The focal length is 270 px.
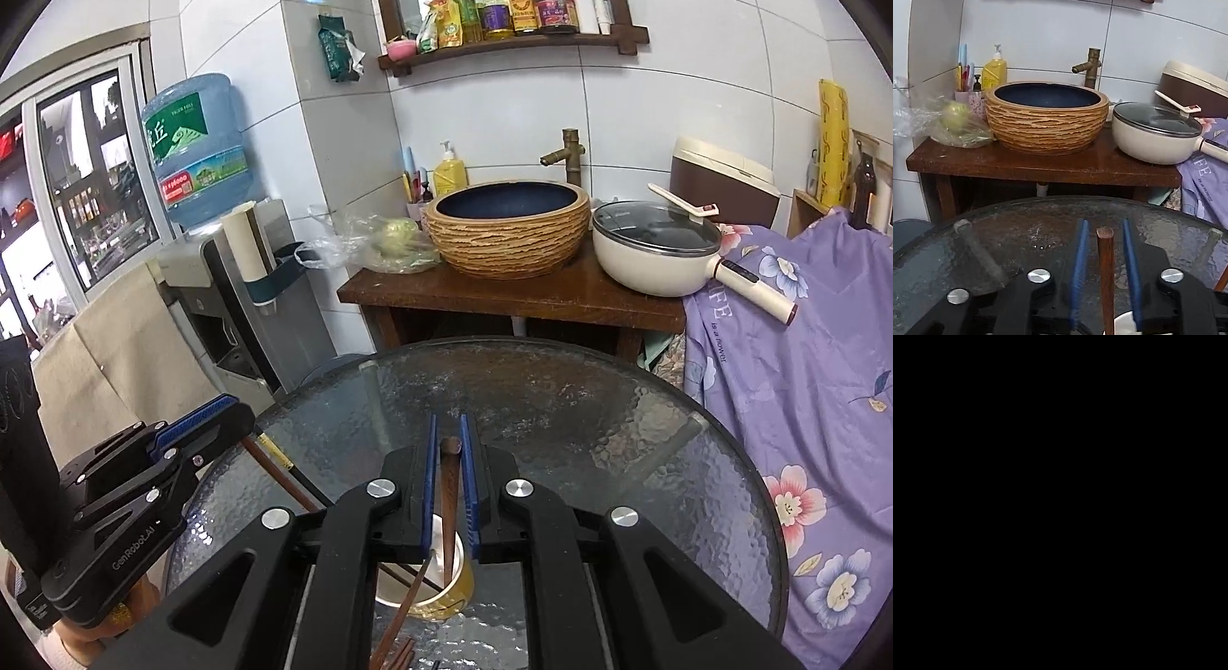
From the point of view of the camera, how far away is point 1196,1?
870 millimetres

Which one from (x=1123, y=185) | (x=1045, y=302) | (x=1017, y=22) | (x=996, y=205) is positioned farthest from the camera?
(x=1017, y=22)

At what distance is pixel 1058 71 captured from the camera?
3.381 feet

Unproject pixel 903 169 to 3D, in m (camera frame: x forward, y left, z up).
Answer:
(0.766, 0.517, -0.012)

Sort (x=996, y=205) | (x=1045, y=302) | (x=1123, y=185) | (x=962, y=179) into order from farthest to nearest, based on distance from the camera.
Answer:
(x=962, y=179), (x=1123, y=185), (x=996, y=205), (x=1045, y=302)

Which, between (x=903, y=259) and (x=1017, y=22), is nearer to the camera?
(x=903, y=259)

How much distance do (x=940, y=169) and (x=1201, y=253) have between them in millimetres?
670

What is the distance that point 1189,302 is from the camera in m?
0.064

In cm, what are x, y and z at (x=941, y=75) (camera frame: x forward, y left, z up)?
(86.0, 44.1, 32.0)

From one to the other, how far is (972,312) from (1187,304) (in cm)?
6.4

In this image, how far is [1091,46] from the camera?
0.982 m

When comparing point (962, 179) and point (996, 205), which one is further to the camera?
point (962, 179)

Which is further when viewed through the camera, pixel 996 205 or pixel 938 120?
pixel 938 120

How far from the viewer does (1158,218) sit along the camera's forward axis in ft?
1.781

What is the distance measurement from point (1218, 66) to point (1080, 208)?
96.8 cm

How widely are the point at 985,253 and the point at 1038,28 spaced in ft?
2.811

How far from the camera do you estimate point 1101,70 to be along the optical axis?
102.9 cm

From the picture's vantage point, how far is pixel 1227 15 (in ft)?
2.907

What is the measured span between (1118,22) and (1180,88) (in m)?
0.375

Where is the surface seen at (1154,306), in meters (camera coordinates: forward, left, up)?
(0.069, -0.027, -0.043)

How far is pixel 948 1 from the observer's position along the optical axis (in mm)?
755

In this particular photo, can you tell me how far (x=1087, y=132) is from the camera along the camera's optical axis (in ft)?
2.422

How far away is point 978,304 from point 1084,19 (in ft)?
3.487
